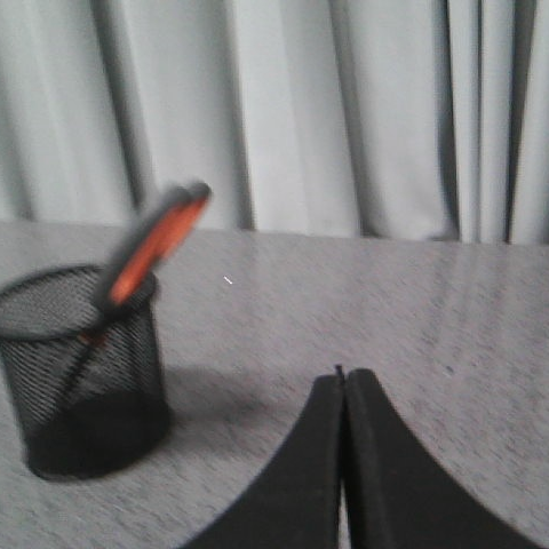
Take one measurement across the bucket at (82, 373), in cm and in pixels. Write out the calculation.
Actual span: about 12.2 cm
Opposite edges: (64, 266), (86, 477)
Span in pixels = sqrt((86 - 64)^2 + (477 - 266)^2) = 212 px
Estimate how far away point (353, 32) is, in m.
0.605
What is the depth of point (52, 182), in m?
0.728
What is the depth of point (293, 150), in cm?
62.2
